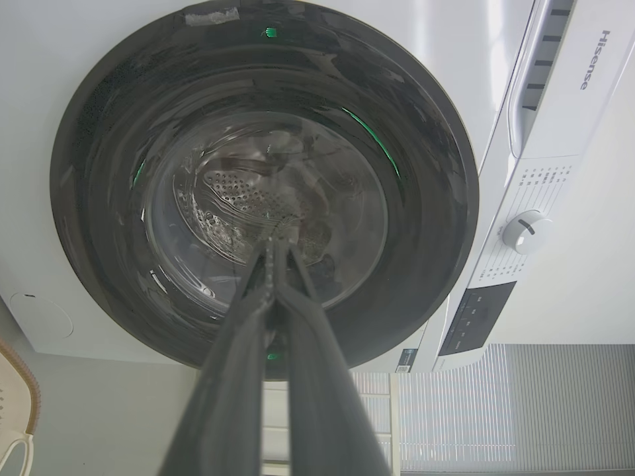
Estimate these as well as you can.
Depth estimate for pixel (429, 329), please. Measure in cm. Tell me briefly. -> The photo places pixel (429, 329) at a depth of 57.0 centimetres.
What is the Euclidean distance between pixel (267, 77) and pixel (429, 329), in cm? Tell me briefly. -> As the crow flies, pixel (267, 77) to pixel (429, 329) is 47.0 centimetres.
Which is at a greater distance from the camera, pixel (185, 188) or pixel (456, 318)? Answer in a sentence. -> Between pixel (456, 318) and pixel (185, 188), the one that lies farther from the camera is pixel (456, 318).
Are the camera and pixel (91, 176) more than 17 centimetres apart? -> Yes
